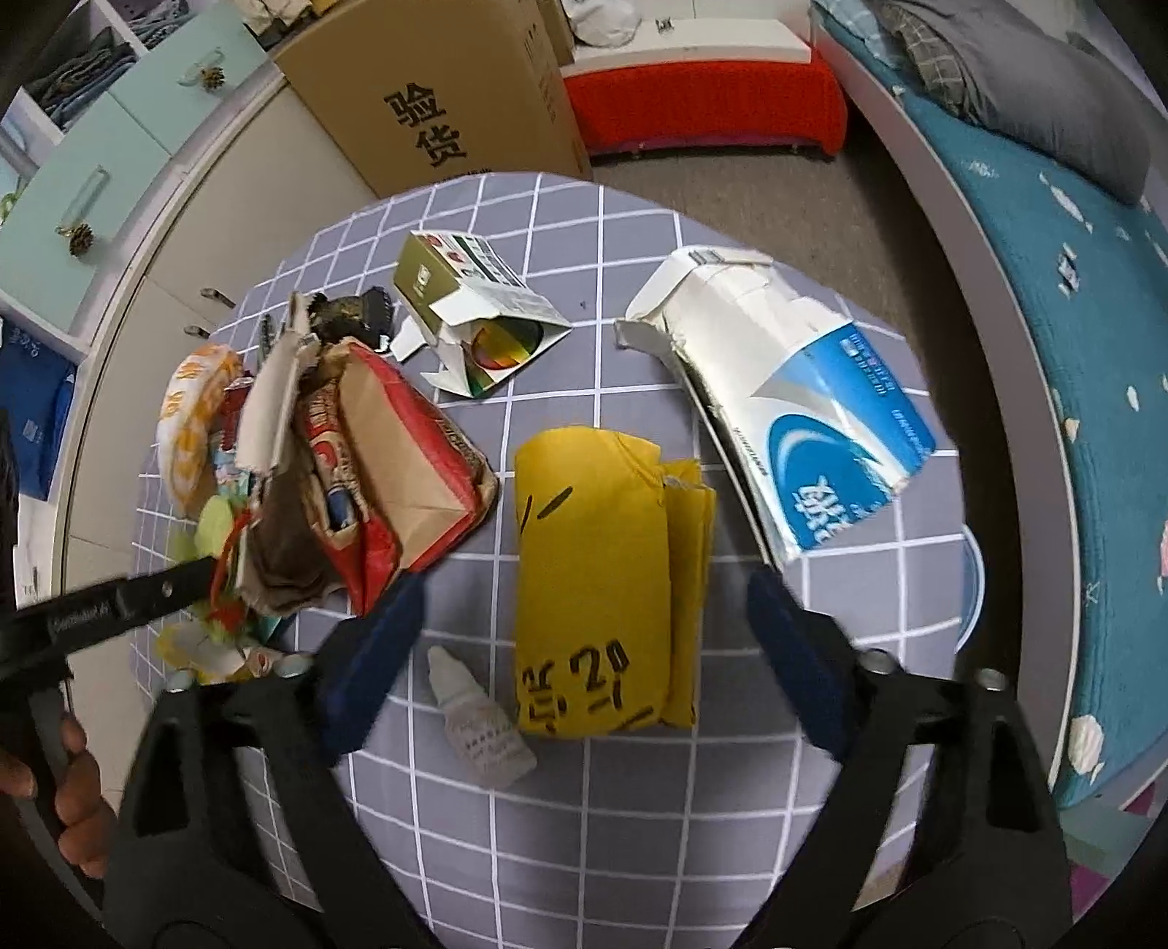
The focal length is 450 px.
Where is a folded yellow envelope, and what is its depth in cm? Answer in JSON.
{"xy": [598, 576], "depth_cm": 11.7}
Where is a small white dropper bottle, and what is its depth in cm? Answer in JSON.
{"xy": [479, 723], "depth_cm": 13.2}
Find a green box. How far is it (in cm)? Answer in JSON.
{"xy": [474, 314], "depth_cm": 15.1}
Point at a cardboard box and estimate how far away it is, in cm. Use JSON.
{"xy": [437, 95], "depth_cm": 62.6}
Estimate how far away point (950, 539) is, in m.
0.128
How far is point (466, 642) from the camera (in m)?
0.161
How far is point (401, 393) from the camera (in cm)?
16.4
